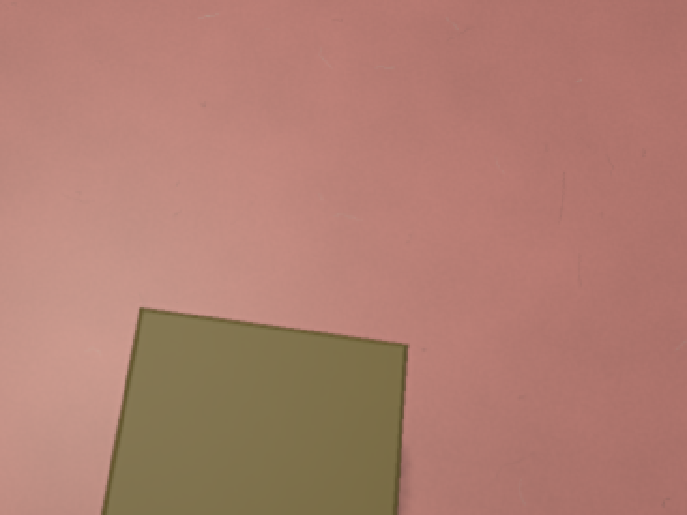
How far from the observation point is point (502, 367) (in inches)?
7.10

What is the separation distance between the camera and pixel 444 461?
0.171m

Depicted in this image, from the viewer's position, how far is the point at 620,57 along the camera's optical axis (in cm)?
21.3

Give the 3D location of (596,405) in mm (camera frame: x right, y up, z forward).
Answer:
(50, -30, 180)

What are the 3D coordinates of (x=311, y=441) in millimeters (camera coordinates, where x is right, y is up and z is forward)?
(-5, -27, 126)

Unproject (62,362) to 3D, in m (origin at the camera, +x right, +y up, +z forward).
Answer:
(-0.056, -0.021, 0.167)

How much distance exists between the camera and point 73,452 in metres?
0.161

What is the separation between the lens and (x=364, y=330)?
0.587ft

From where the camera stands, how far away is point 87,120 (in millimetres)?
188

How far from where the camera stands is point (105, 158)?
0.185 meters

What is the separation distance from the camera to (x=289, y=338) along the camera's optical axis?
5.18 inches

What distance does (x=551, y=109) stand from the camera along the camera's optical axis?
0.205 m
